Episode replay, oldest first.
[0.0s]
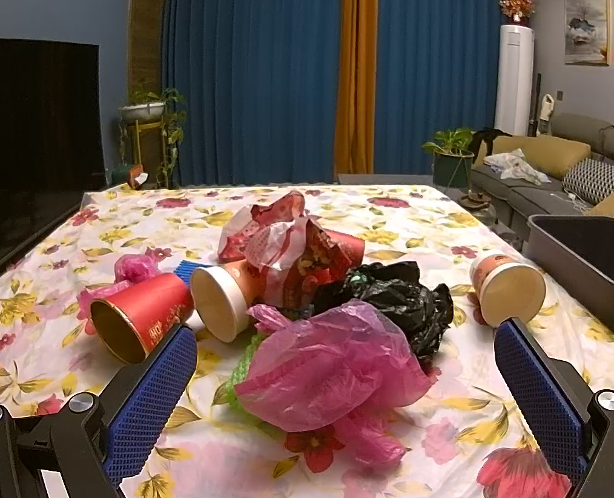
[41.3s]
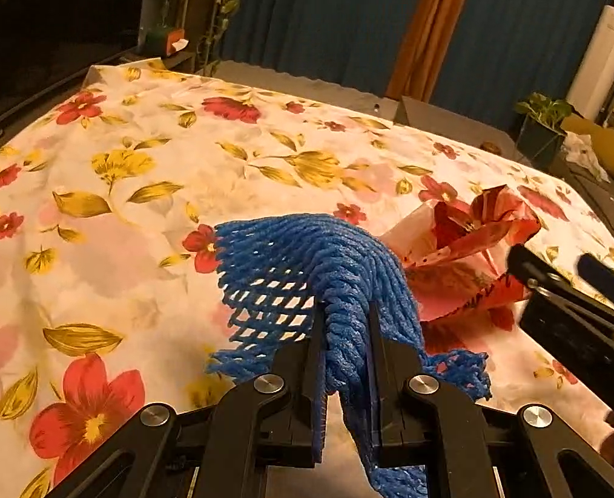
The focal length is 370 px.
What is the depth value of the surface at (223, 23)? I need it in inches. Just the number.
72.5
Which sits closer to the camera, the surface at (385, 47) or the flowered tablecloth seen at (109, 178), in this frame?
flowered tablecloth seen at (109, 178)
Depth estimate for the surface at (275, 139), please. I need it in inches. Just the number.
15.2
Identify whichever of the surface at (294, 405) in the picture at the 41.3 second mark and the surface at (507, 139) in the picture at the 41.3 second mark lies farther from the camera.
surface at (507, 139) in the picture at the 41.3 second mark
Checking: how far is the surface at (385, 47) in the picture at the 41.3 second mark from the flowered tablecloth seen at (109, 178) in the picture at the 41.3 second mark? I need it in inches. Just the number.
119.6
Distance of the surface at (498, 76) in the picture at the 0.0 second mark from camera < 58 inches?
no
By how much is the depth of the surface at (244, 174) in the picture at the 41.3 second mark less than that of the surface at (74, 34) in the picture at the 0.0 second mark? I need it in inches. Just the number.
46.8
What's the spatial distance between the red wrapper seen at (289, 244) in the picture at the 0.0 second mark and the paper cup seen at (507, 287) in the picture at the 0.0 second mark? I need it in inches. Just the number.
8.2
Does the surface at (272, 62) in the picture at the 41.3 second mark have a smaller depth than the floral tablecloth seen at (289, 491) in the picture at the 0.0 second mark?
no
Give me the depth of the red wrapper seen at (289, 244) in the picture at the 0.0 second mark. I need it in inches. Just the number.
12.3
